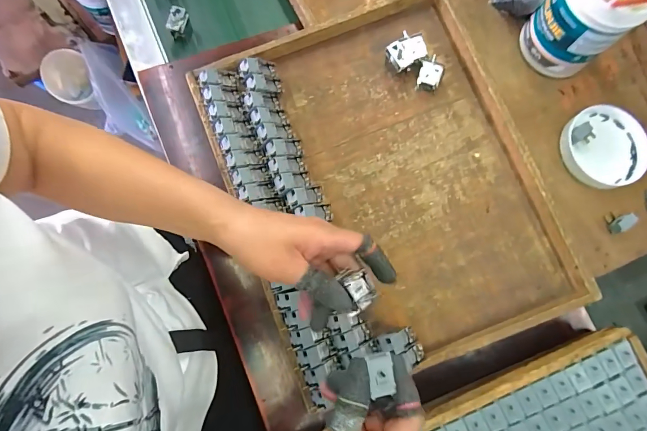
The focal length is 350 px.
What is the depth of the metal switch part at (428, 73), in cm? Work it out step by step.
Edge pixels: (432, 55), (432, 91)
Real size: about 5.1 cm
Apparent size = 91 - 55 = 36 px
Distance from the camera = focal length * real size / apparent size = 350 * 5.1 / 36 = 49.6 cm
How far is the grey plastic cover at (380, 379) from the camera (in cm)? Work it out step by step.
Edge pixels: (377, 352), (385, 397)
Real size: about 3.6 cm
Apparent size = sqrt((385 - 377)^2 + (397 - 352)^2) = 46 px
Distance from the camera = focal length * real size / apparent size = 350 * 3.6 / 46 = 27.4 cm
